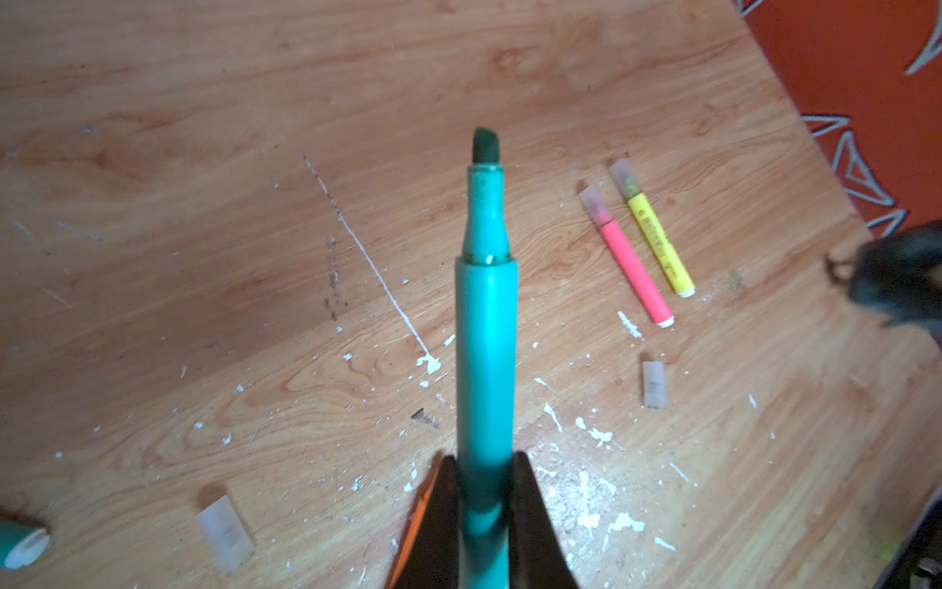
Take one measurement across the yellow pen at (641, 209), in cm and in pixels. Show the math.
True size ≈ 13.3 cm
Edge pixels: (616, 162), (688, 296)
Size in the image = sqrt((688 - 616)^2 + (296 - 162)^2) = 152 px
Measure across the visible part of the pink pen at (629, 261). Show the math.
True size ≈ 13.4 cm
Edge pixels: (585, 188), (668, 326)
Size in the image = sqrt((668 - 585)^2 + (326 - 188)^2) = 161 px
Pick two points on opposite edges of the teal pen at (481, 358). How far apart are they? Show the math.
True size ≈ 1.4 cm
Edge pixels: (456, 358), (515, 358)
Size in the image = 515 - 456 = 59 px
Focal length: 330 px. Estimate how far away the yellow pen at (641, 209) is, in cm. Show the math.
Distance = focal length * true size / size in the image = 330 * 13.3 / 152 = 28.9 cm
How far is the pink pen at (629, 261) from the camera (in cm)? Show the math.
Distance = focal length * true size / size in the image = 330 * 13.4 / 161 = 27.5 cm
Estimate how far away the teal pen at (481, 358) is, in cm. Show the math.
Distance = focal length * true size / size in the image = 330 * 1.4 / 59 = 7.8 cm
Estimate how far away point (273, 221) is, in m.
0.233
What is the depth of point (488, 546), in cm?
6.8
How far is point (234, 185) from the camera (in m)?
0.231
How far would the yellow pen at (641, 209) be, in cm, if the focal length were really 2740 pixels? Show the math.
Distance = focal length * true size / size in the image = 2740 * 13.3 / 152 = 239.8 cm
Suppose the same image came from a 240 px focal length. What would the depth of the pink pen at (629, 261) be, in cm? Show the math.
Distance = focal length * true size / size in the image = 240 * 13.4 / 161 = 20.0 cm
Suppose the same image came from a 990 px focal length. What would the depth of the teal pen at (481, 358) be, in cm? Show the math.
Distance = focal length * true size / size in the image = 990 * 1.4 / 59 = 23.5 cm
